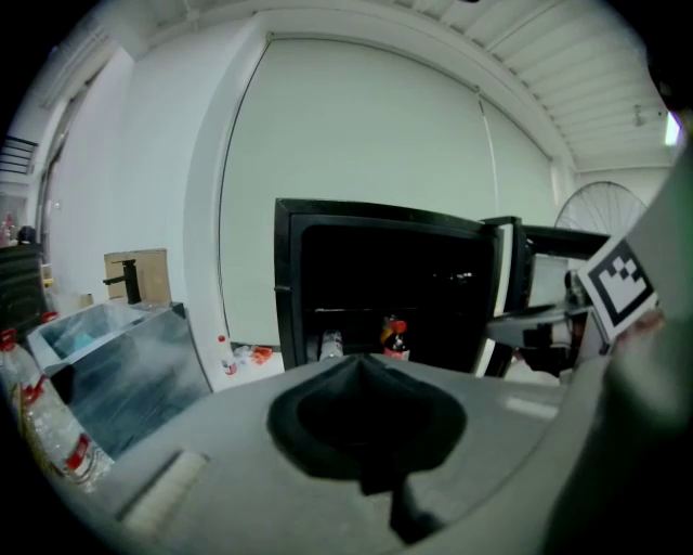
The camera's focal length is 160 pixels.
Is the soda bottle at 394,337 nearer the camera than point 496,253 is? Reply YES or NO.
NO.
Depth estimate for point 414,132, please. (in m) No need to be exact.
0.73 metres.
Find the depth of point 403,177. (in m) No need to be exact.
0.76 metres.
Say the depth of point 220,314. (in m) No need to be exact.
0.69 metres.
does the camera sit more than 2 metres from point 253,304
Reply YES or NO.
NO.
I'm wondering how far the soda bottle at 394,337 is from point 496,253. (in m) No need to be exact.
0.27 metres.
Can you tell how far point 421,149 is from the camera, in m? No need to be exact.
0.75 metres.
